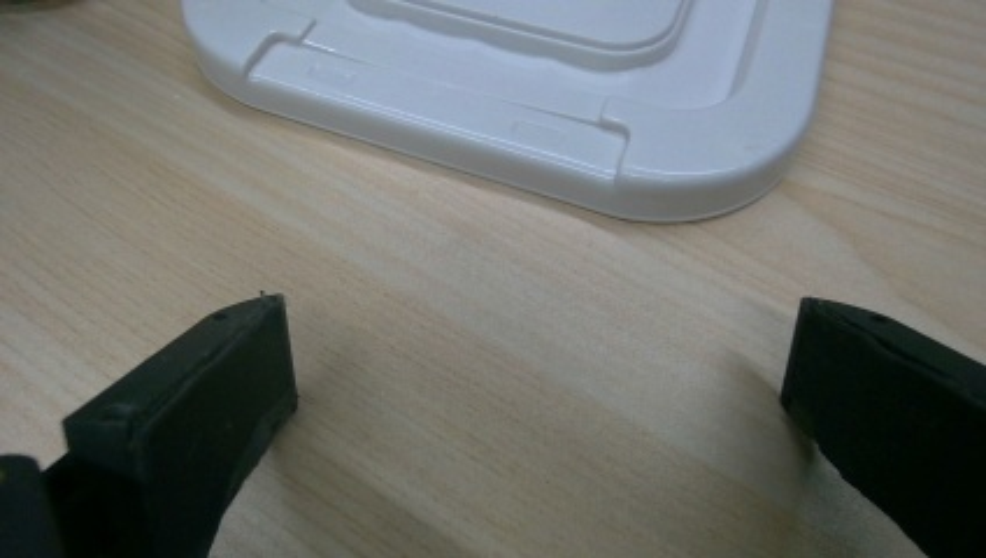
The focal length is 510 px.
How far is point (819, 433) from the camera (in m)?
0.080
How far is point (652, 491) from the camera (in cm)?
8.9
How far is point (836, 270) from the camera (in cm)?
10.9
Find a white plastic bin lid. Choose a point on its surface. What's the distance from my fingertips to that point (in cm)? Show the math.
Where the fingertips would meet: at (532, 308), depth ≈ 11.2 cm
White plastic bin lid: at (624, 105), depth ≈ 11.4 cm
Ahead = object depth - fingertip depth = 11.4 - 11.2 = 0.2 cm
Right of the fingertips ≈ 2.1 cm
Down from the fingertips ≈ -4.6 cm
Distance = √(ahead² + right² + down²) = √(0.2² + 2.1² + (-4.6)²) = 5.1 cm
